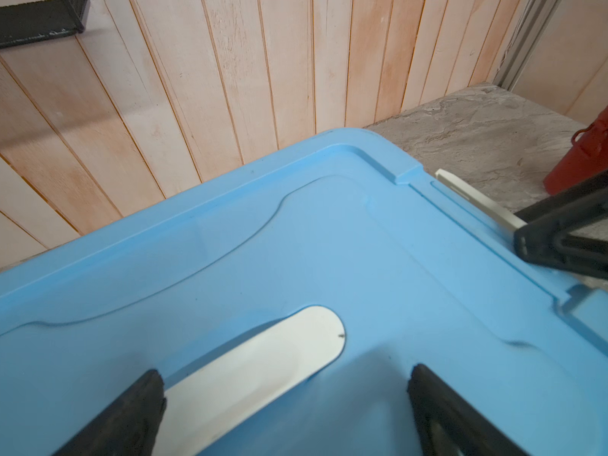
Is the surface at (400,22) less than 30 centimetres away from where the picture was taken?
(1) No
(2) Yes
1
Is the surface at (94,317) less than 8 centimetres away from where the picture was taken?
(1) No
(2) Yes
1
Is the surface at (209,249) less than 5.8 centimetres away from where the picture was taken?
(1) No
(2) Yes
1
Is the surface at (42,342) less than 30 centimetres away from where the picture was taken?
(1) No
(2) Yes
2
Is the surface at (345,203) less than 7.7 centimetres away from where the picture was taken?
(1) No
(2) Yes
1
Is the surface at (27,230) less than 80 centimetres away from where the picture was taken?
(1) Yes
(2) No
1
